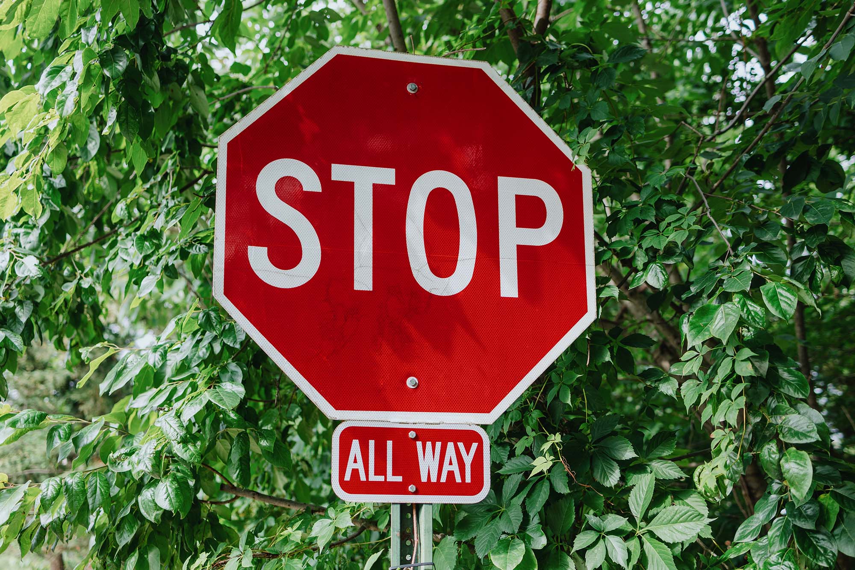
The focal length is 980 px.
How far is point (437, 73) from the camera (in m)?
2.20
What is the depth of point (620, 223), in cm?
268.3
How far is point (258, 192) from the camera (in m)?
2.00
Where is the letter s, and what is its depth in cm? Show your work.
Position in the image: (290, 222)
Edge pixels: (285, 158), (287, 287)
Apparent size = √((287 - 285)² + (287 - 158)²) = 129 px
True size ≈ 26.0 cm
Depth = focal length · true size / apparent size = 980 · 26.0 / 129 = 197.5 cm
